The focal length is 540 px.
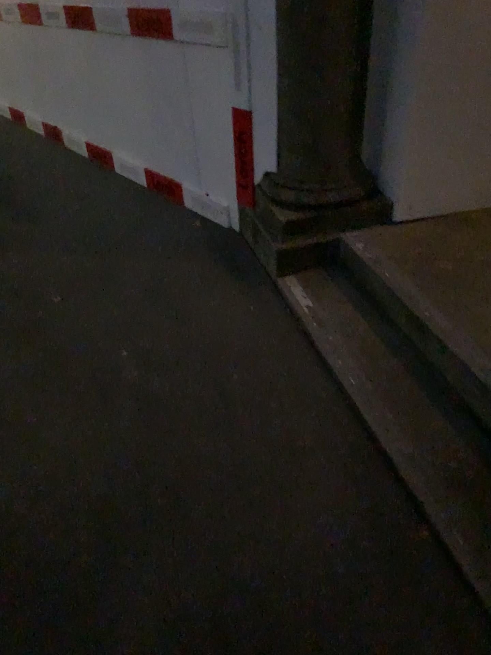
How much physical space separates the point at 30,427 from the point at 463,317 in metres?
1.64

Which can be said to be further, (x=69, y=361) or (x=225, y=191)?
(x=225, y=191)

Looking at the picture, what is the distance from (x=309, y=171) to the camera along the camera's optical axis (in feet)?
8.36

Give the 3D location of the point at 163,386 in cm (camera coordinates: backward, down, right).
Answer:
(-212, 26, -32)

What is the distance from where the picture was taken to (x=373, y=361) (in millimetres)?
2086

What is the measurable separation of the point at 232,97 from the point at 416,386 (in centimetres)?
173

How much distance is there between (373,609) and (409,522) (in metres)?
0.28

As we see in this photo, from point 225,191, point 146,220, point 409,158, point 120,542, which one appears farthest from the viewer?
point 146,220

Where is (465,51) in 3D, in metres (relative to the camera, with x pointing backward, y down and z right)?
(-2.32, -1.15, 0.95)

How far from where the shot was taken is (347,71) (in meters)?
2.31

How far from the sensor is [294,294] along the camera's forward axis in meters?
2.51

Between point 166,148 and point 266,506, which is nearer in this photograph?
point 266,506

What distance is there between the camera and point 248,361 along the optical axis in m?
2.20

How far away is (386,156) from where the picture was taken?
2.66m

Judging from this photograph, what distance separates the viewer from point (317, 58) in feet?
7.51

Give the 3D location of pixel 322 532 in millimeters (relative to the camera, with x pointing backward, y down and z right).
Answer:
(-1542, 603, 222)

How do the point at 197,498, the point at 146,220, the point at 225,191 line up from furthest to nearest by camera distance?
the point at 146,220, the point at 225,191, the point at 197,498

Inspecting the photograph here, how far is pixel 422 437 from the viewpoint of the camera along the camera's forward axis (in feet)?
5.74

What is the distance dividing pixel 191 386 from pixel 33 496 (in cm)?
68

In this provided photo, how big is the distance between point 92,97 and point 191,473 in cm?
344

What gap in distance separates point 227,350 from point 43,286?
1181 millimetres

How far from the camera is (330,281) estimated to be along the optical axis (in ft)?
8.43

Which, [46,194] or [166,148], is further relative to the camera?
[46,194]
